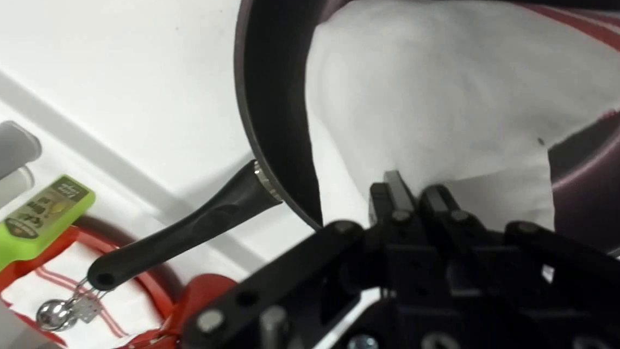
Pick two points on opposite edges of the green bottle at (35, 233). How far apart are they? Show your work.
Physical span ~ 4.4 cm
Edges: (17, 209), (46, 248)
Span in the image = sqrt((46 - 17)**2 + (248 - 209)**2) = 49 px
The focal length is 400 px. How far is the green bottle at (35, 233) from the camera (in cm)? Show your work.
Depth = focal length * physical span / span in the image = 400 * 4.4 / 49 = 35.9 cm
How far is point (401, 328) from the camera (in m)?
0.082
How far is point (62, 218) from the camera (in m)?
0.388
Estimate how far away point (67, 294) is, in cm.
49.0
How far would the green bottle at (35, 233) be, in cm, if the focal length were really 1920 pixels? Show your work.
Depth = focal length * physical span / span in the image = 1920 * 4.4 / 49 = 172.4 cm
